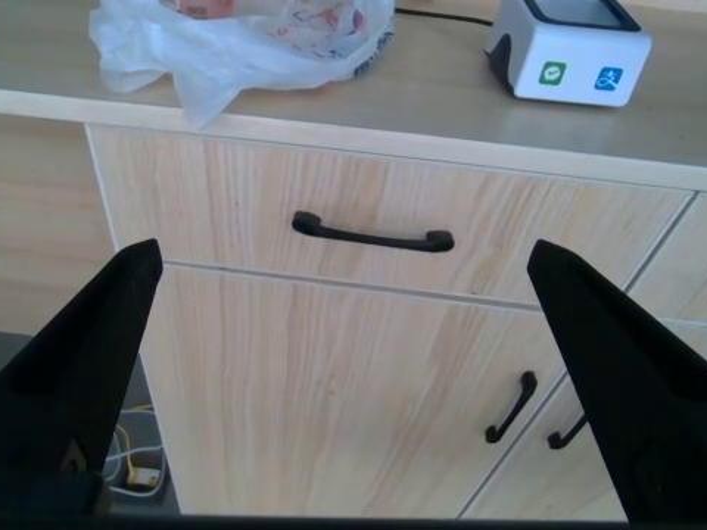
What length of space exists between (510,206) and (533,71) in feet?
0.38

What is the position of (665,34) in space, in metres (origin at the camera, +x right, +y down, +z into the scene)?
(0.399, -0.296, 0.666)

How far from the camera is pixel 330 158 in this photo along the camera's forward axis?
0.38 metres

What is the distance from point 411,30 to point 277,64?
10.47 inches

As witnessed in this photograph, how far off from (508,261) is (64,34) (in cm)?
45.9

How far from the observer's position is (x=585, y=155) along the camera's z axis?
37.1 centimetres

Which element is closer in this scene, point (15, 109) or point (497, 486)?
point (15, 109)

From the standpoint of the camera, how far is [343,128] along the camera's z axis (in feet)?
1.17

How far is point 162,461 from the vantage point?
1.09 metres

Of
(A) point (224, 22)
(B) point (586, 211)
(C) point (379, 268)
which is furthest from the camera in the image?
(C) point (379, 268)

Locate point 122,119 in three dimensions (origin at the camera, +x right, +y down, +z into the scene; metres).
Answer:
(-0.171, -0.108, 0.355)

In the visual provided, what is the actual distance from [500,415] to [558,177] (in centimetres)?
32.1

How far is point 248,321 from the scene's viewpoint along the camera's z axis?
501 mm

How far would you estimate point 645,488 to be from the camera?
3.47 inches

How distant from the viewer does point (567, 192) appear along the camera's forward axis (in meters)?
0.39

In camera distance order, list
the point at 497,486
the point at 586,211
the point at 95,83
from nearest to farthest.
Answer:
the point at 95,83
the point at 586,211
the point at 497,486

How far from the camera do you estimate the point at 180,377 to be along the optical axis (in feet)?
1.87

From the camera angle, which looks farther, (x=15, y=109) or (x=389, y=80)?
(x=389, y=80)

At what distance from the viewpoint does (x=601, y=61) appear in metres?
0.41

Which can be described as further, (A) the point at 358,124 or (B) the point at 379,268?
(B) the point at 379,268

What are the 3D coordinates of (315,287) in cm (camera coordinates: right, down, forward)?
(-3.5, 2.3, 46.5)

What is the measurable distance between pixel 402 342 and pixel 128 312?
426 millimetres

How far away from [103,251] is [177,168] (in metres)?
0.80
